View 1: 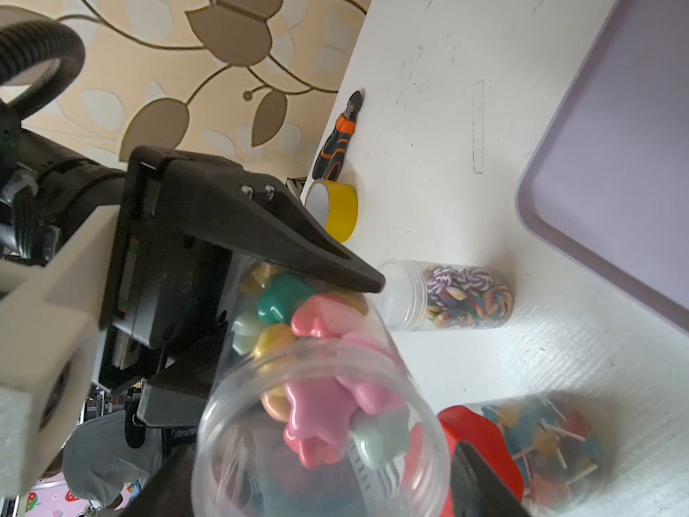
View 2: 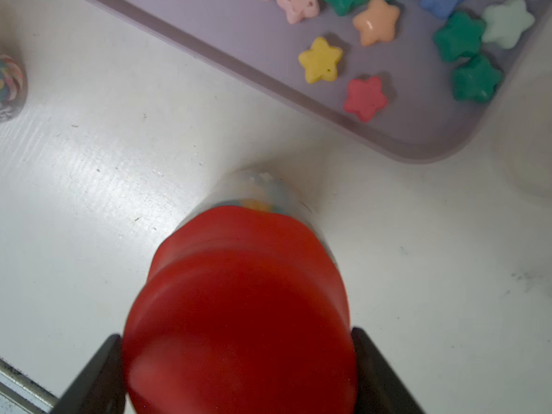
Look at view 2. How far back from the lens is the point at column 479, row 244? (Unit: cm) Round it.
23 cm.
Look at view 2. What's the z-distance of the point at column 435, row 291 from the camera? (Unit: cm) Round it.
24 cm.
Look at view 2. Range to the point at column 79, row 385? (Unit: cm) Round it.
7 cm.
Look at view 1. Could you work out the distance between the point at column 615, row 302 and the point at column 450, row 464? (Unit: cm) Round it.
24 cm.
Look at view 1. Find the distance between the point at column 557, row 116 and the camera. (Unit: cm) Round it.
31 cm.
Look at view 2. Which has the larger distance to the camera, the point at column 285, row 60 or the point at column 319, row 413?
The point at column 285, row 60.
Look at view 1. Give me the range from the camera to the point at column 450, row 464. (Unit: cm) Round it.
9 cm.
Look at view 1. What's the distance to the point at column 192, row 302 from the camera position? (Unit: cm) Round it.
16 cm.
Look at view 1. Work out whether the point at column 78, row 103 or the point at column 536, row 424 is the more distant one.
The point at column 78, row 103.
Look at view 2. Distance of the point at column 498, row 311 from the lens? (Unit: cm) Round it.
24 cm.
